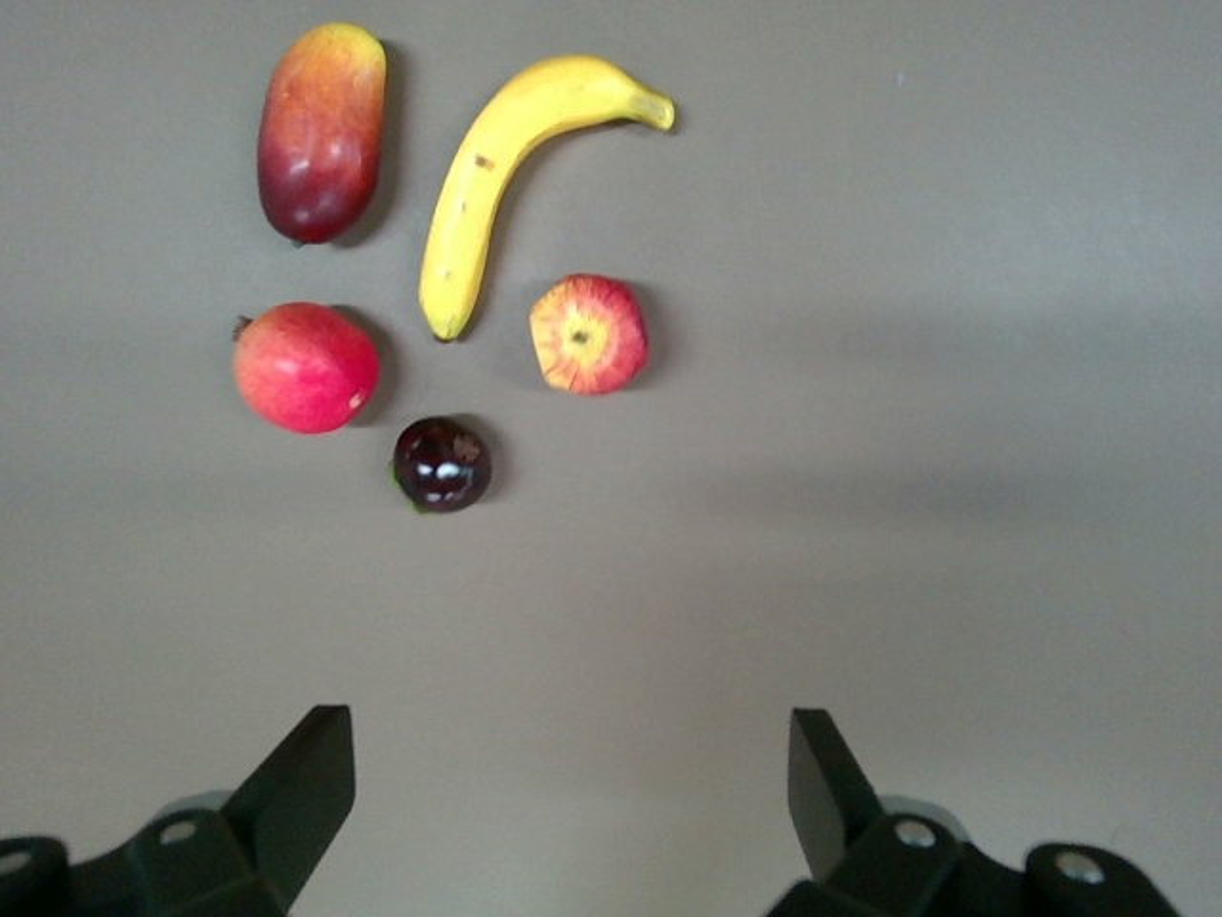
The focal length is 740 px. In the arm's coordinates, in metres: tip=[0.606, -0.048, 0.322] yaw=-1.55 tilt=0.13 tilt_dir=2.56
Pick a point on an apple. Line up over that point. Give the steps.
Apple: at (589, 335)
Going straight down, the gripper lands at: (638, 464)
Gap right in the image ~ -0.022 m
Gap up in the image ~ 0.084 m
Image right, in the arm's axes = (cos(yaw), sin(yaw)) = (cos(-1.55), sin(-1.55)) = (0.021, -1.000)
Image up, in the arm's axes = (-sin(yaw), cos(yaw)) = (1.000, 0.021)
Move = gap right * image right + gap up * image up = -0.022 * (0.021, -1.000) + 0.084 * (1.000, 0.021) = (0.084, 0.024) m
Target = tip + move = (0.606, -0.048) + (0.084, 0.024) = (0.690, -0.024) m
Distance to move = sqrt(0.084**2 + 0.024**2) = 0.087 m
Lined up to begin with (within 0.02 m)? 0.087 >= 0.02, so no
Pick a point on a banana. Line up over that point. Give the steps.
Banana: at (501, 182)
Going straight down, the gripper lands at: (638, 464)
Gap right in the image ~ -0.072 m
Gap up in the image ~ 0.171 m
Image right, in the arm's axes = (cos(yaw), sin(yaw)) = (cos(-1.55), sin(-1.55)) = (0.021, -1.000)
Image up, in the arm's axes = (-sin(yaw), cos(yaw)) = (1.000, 0.021)
Move = gap right * image right + gap up * image up = -0.072 * (0.021, -1.000) + 0.171 * (1.000, 0.021) = (0.169, 0.076) m
Target = tip + move = (0.606, -0.048) + (0.169, 0.076) = (0.775, 0.028) m
Distance to move = sqrt(0.169**2 + 0.076**2) = 0.185 m
Lined up to begin with (within 0.02 m)? 0.185 >= 0.02, so no
